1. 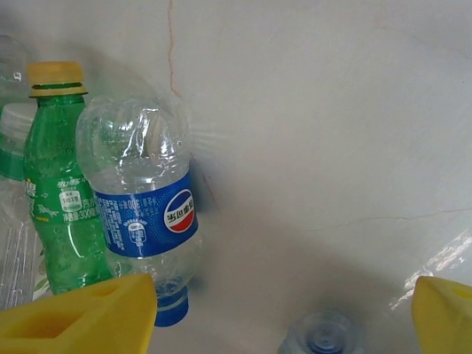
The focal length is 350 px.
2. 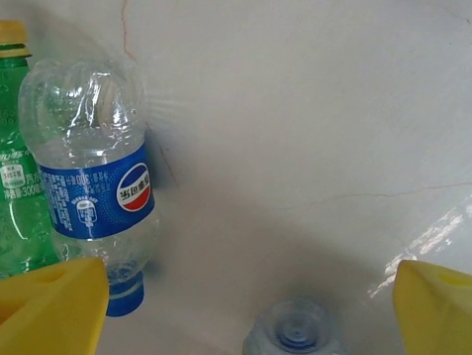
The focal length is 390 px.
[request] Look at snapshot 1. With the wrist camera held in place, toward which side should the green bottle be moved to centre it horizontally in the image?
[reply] right
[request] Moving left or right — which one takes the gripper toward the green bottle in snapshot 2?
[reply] left
